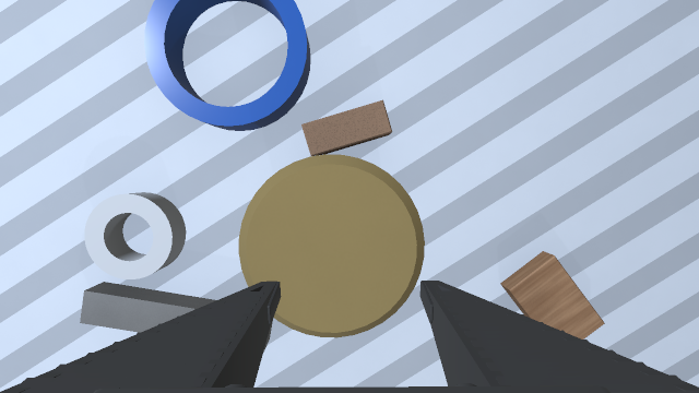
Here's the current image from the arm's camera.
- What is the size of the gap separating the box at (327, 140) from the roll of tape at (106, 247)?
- 102 mm
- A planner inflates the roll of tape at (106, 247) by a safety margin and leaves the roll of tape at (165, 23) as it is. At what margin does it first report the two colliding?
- 61 mm
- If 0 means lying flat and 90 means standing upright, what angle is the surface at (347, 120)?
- 0 degrees
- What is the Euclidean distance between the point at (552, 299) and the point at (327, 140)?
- 190 mm
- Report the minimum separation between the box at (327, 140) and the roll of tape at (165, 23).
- 16 mm
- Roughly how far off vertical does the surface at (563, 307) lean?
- 90 degrees
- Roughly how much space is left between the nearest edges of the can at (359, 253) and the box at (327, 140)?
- 7 mm
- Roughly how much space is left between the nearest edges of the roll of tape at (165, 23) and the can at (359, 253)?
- 41 mm
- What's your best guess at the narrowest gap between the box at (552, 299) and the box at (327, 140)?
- 136 mm
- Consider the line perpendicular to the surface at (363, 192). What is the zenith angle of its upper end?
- 0 degrees
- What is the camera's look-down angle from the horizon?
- 86 degrees
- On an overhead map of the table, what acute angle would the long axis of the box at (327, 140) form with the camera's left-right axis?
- 17 degrees
